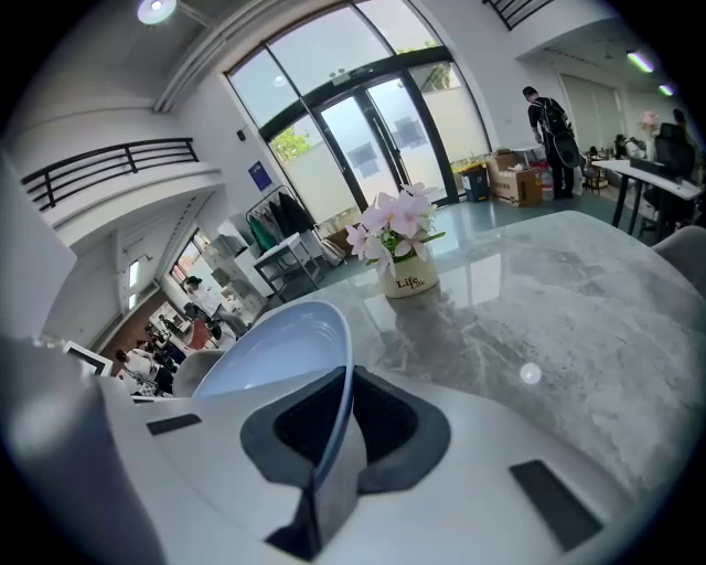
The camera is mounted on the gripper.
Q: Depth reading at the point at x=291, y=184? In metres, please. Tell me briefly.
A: That's 2.58 m.
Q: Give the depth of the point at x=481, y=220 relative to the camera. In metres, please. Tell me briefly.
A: 1.75 m, roughly.
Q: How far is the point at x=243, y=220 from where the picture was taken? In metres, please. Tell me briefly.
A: Depth: 2.67 m.
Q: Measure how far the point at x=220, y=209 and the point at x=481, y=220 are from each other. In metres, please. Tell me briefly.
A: ~4.37 m
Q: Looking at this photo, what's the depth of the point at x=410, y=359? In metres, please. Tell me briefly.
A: It's 0.22 m away.
